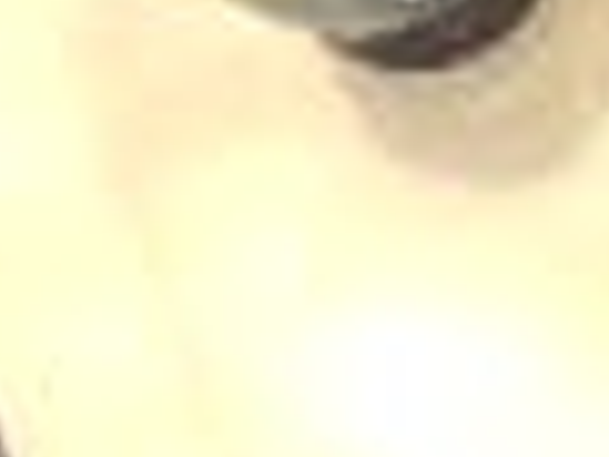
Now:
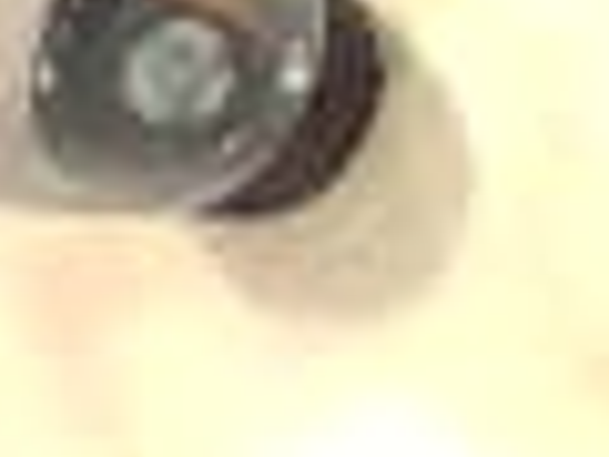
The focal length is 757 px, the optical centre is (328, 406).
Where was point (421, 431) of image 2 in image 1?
[516, 315]
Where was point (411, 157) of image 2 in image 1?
[558, 49]
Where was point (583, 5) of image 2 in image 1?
out of view
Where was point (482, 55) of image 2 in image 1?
out of view
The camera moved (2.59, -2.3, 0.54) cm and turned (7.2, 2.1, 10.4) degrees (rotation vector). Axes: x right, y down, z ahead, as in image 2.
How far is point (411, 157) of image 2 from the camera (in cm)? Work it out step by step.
Match in image 1: (558, 49)
Lens distortion: too large to triangulate
Depth by eye: about 30.7 cm
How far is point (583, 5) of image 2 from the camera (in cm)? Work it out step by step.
Match in image 1: out of view, so can't triangulate
Depth by eye: about 27.6 cm
